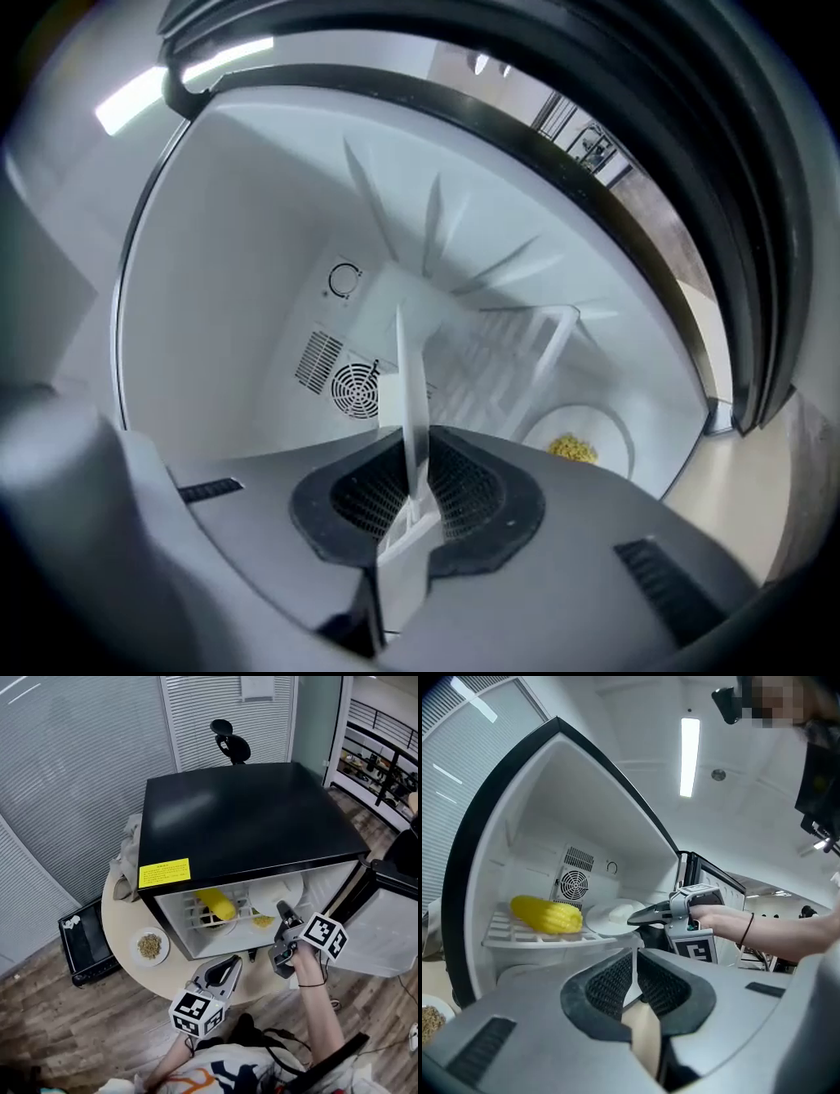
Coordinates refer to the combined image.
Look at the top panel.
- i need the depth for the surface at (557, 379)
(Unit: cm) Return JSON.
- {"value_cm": 25.1}
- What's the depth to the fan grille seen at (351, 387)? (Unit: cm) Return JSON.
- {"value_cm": 25.6}
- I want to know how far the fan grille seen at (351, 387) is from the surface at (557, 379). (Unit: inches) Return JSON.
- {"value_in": 11.5}
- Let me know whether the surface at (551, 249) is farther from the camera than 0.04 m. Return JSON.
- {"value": true}
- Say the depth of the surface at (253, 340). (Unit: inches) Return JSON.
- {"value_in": 7.8}
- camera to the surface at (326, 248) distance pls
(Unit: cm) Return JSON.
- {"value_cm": 23.9}
